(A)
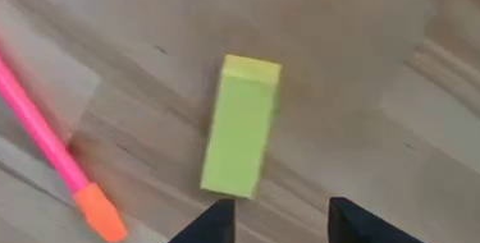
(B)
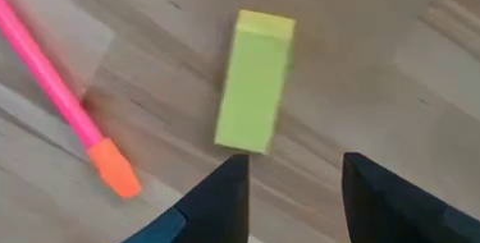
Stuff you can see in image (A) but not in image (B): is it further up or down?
Up.

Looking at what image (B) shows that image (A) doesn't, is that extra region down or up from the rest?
Down.

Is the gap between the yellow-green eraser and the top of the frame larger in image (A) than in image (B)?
Yes.

